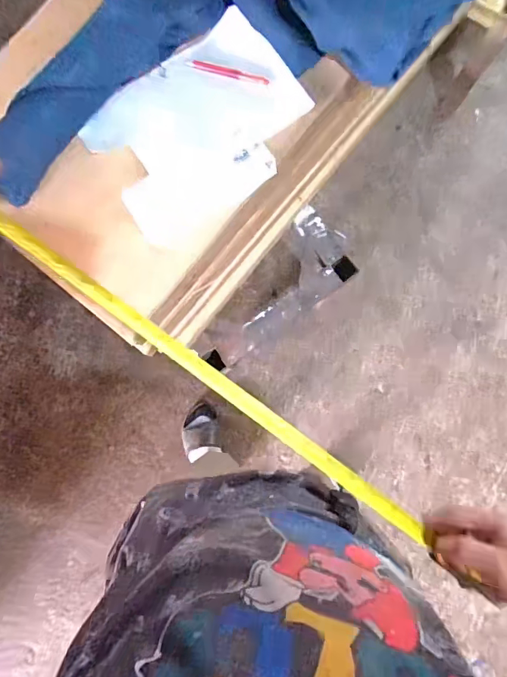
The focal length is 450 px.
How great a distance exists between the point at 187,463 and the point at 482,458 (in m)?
0.824

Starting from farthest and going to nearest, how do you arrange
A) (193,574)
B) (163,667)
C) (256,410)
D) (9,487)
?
(9,487) > (256,410) > (193,574) > (163,667)

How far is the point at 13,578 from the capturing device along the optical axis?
1.248 m

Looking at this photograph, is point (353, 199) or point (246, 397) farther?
point (353, 199)

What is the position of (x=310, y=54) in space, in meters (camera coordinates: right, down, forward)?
(0.078, -0.386, 0.619)

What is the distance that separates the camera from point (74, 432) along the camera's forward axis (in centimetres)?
129.4

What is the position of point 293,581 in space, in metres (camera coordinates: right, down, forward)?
(0.026, 0.159, 0.298)

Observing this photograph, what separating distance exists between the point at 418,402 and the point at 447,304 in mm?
299

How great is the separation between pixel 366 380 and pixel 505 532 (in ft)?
1.842

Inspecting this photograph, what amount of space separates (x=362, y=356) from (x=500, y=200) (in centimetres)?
66.1

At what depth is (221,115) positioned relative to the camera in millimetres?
610

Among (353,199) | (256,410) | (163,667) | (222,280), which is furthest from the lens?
(353,199)

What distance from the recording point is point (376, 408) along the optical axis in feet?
4.251

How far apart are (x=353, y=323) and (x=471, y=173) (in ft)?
2.050

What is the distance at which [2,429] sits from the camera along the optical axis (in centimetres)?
128.7

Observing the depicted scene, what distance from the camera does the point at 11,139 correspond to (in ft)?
1.874

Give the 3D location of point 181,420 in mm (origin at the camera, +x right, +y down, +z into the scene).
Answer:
(-200, 229, 1271)

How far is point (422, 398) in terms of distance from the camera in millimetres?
1292

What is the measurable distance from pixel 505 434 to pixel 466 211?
661mm

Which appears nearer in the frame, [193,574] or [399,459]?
[193,574]

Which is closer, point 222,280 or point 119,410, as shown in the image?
point 222,280

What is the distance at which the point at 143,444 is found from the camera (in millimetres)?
1277

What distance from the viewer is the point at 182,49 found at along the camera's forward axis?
0.612 meters
